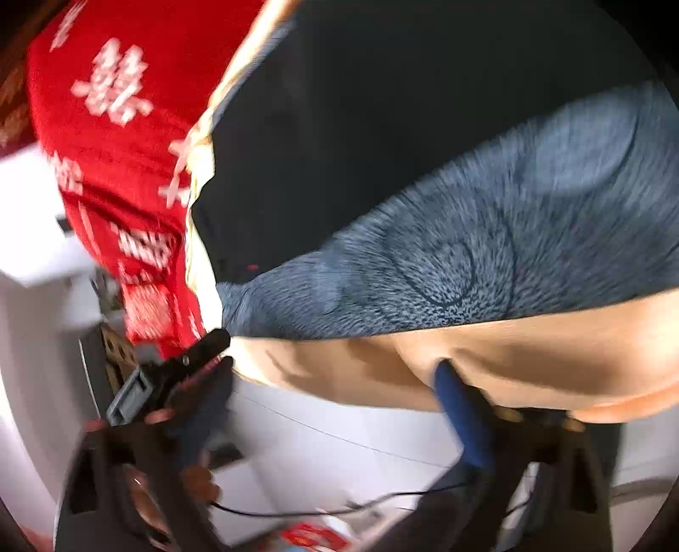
1. Which is closest to the camera between the spot at (188, 107) and the spot at (154, 373)?
the spot at (154, 373)
2. The spot at (168, 349) or the spot at (147, 313): which one is nearer the camera?
the spot at (147, 313)
3. please estimate depth for the spot at (138, 400)
4.5in
4. Need depth of the spot at (149, 280) from the camera.
47.7in
5. What's the depth to the spot at (164, 227)?
30.4in
